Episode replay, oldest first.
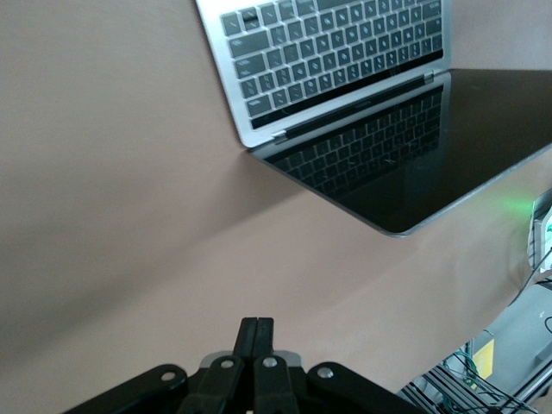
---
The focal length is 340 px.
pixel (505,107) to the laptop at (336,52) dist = 169 mm
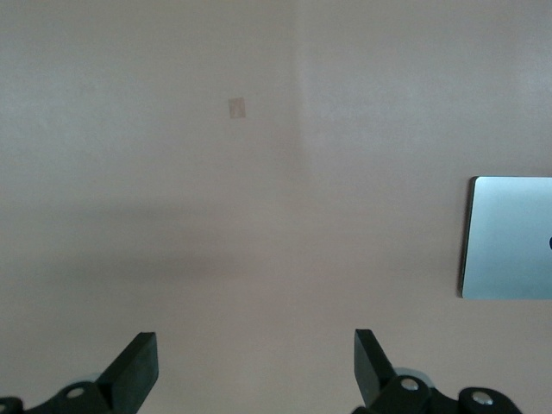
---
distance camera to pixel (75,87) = 496 mm
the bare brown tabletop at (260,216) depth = 538 mm
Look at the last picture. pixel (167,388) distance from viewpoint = 583 mm
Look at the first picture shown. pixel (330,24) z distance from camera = 336 mm
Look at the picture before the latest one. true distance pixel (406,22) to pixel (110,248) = 398 mm
